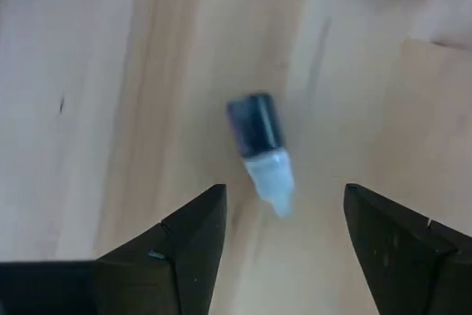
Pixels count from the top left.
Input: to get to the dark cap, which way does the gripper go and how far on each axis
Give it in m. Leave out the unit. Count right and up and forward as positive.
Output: -0.015, 0.029, 0.014
